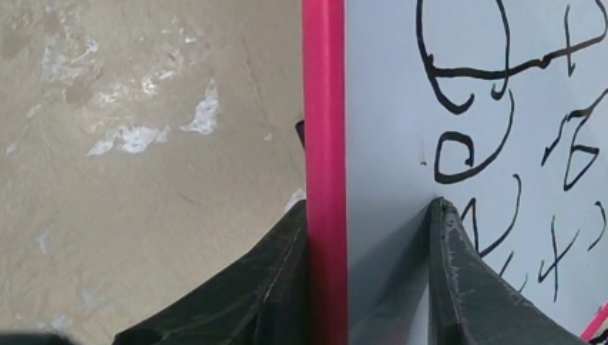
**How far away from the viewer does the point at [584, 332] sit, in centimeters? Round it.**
25 centimeters

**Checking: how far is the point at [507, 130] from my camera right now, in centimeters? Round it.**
16 centimeters

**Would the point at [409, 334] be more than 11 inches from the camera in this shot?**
no

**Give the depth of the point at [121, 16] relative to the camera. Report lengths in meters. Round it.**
0.31 meters

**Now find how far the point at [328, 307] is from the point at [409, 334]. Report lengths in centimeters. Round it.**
3 centimeters

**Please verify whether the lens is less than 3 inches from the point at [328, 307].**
no

